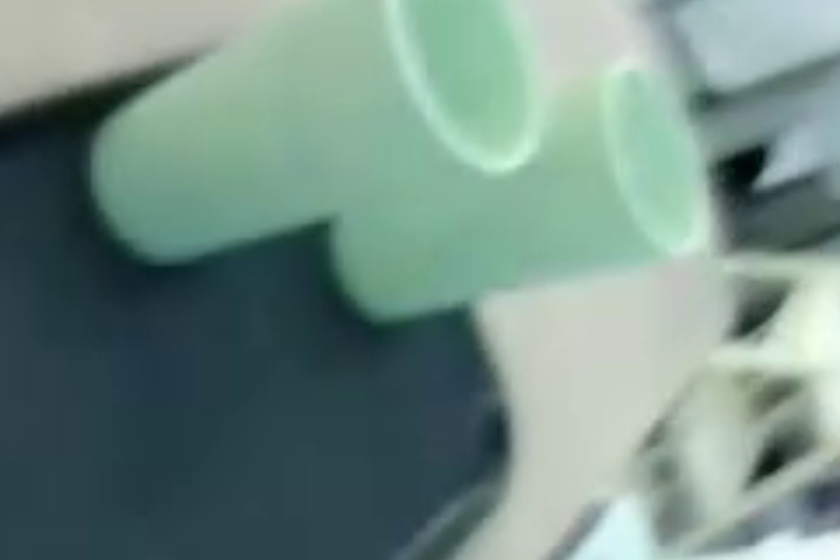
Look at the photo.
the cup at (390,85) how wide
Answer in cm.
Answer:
7.2
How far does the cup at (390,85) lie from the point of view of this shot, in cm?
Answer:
39.5
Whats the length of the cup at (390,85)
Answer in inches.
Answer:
6.9
